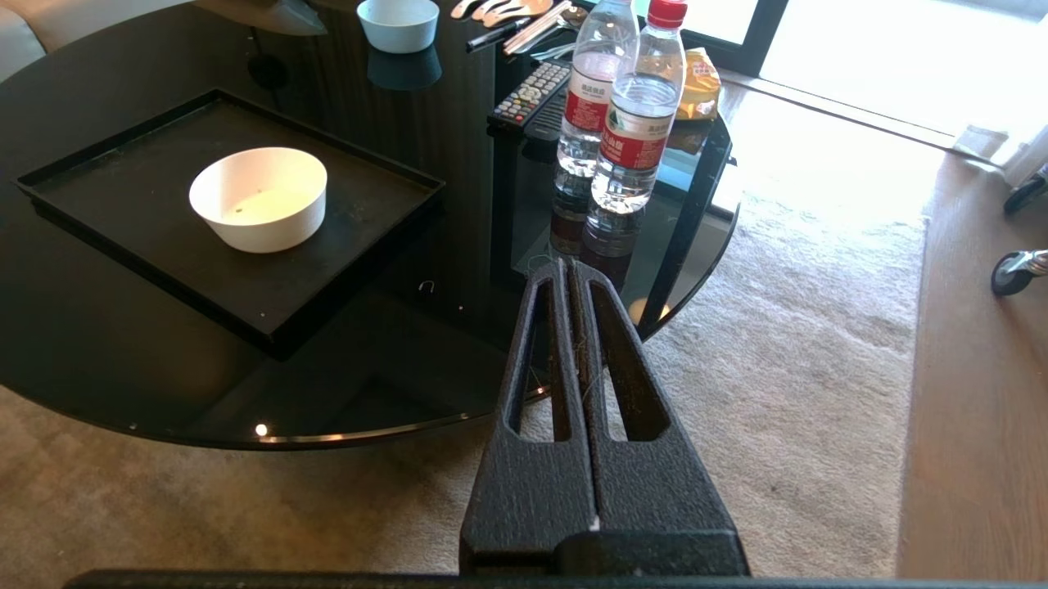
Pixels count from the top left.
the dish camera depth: 526 mm
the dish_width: 116 mm
